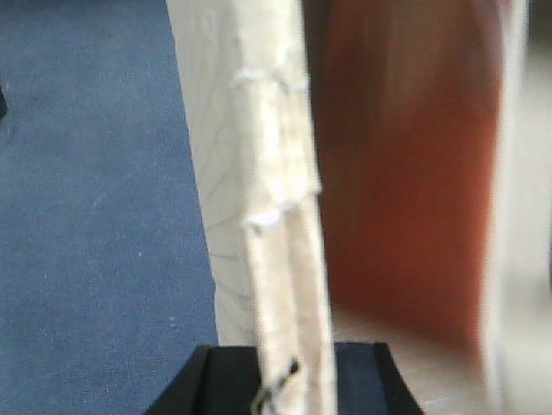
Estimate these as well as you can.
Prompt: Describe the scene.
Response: A pale, creased upright edge runs down the middle of a close-up view, with a dark gripper at the bottom. A flat blue surface lies to the left. To the right are a blurred red-brown area and a whitish strip.

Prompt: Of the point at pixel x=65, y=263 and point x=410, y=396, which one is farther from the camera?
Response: the point at pixel x=65, y=263

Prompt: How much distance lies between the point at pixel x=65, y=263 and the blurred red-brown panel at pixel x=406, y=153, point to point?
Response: 43.9 cm

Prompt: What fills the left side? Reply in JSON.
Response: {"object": "flat blue surface, like carpet or fabric"}

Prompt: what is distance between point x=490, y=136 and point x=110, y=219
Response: 48.2 cm

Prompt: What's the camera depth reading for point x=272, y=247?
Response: 8.6 cm

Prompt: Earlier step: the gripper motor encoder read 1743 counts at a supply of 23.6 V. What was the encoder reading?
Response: The encoder read 1743 counts.

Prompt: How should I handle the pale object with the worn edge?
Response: Grip it gently and avoid dragging the fingers along its rough edge, which could snag or fray further.

